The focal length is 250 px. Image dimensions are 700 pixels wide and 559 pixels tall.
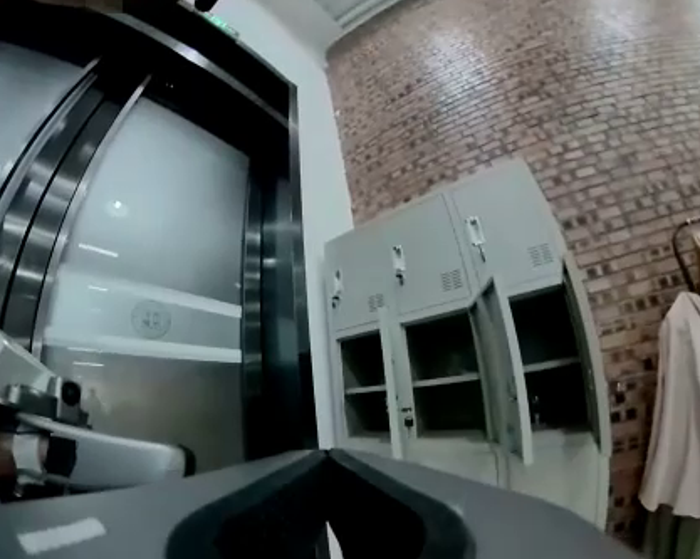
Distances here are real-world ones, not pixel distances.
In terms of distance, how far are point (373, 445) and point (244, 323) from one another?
2.325ft

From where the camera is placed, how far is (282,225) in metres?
1.175

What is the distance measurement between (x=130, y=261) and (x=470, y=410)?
1428 mm

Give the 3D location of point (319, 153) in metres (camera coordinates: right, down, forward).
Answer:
(-0.202, -0.897, 1.740)

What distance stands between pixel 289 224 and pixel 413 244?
558 mm

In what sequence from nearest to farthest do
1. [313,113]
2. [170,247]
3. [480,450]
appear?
[480,450] → [170,247] → [313,113]

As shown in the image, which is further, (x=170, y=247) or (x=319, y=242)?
(x=319, y=242)

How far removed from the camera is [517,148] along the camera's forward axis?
4.142ft

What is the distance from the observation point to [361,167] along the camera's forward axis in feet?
6.310

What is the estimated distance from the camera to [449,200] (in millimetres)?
934

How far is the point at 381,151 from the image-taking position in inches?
72.88

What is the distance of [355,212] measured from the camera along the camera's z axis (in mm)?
1810

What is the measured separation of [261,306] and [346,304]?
0.390 meters

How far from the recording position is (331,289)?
1.132 m

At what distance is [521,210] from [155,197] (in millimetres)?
1341

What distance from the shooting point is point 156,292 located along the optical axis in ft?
2.443

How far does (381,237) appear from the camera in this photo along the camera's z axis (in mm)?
1063

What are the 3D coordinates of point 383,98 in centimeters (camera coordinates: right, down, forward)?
(31.1, -160.9, 206.3)

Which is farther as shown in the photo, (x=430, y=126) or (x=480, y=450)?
(x=430, y=126)

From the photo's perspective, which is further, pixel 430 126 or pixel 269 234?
pixel 430 126

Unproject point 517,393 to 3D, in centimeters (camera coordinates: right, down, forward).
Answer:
(35.3, 22.3, 44.2)

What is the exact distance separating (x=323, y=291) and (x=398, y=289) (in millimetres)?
382

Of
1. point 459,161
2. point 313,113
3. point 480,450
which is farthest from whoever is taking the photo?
point 313,113
